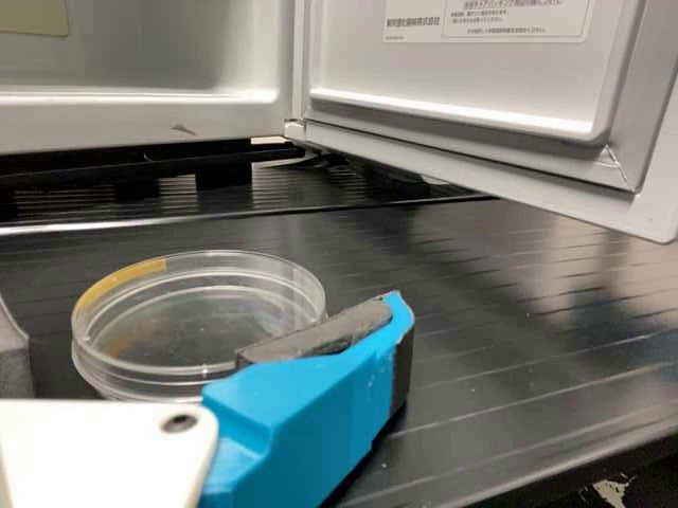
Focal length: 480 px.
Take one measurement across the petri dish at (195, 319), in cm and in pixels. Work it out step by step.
Real size ≈ 9.8 cm
Edge pixels: (71, 341), (325, 304)
Apparent size = √((325 - 71)² + (341 - 304)²) = 257 px
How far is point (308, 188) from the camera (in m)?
0.442
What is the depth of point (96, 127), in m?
0.362
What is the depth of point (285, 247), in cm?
31.1
